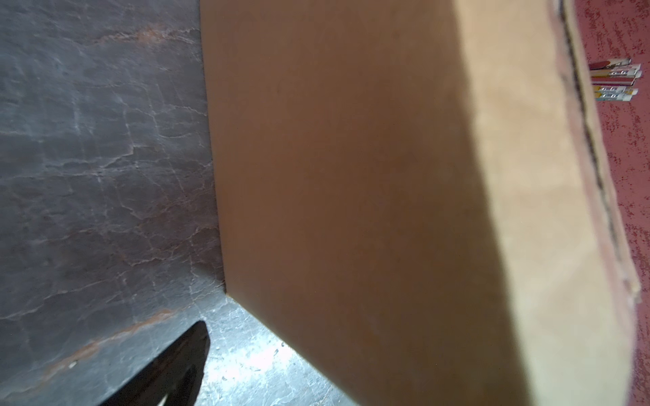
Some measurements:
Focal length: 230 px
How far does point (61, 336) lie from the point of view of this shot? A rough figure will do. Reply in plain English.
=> Roughly 11 centimetres.
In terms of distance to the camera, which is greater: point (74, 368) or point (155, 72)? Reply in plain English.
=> It would be point (155, 72).
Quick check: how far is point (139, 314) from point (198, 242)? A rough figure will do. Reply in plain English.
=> The distance is about 5 centimetres.
